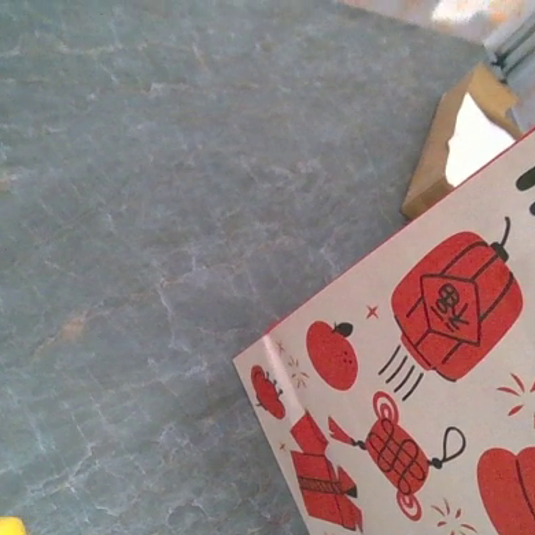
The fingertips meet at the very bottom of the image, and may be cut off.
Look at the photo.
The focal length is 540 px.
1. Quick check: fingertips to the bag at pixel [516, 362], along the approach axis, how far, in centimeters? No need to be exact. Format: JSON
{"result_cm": 10}
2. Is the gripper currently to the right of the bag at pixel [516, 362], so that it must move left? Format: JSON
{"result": false}
